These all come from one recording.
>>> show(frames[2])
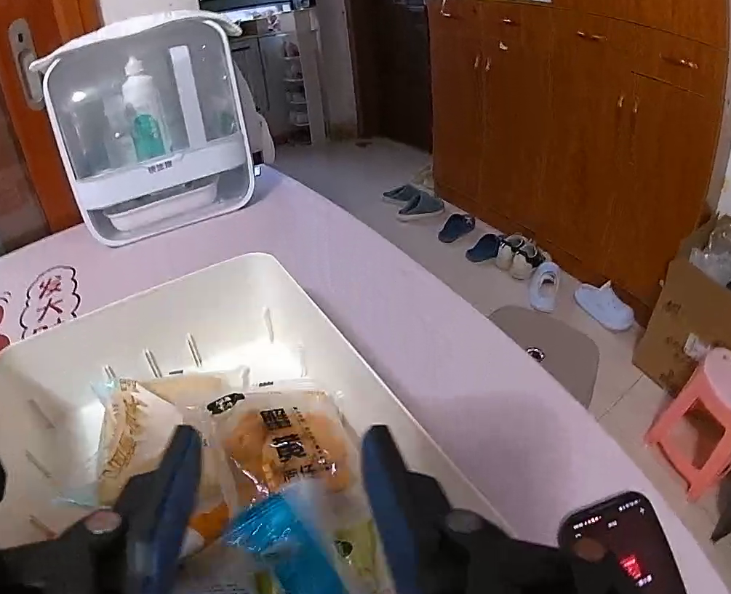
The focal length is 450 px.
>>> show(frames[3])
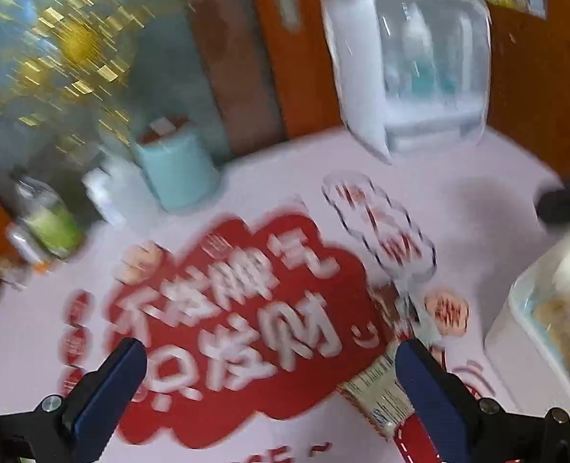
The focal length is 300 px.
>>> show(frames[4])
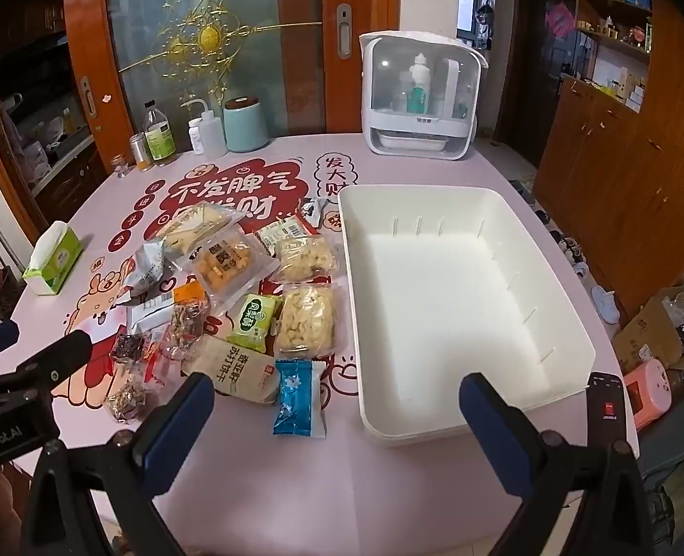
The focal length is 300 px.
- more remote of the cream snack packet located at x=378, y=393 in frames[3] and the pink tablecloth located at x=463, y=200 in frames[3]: the pink tablecloth
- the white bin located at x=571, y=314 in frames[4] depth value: 10 inches
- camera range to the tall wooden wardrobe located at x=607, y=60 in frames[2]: 48 inches
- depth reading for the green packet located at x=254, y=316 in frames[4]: 13 inches
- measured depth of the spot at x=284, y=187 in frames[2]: 27 inches
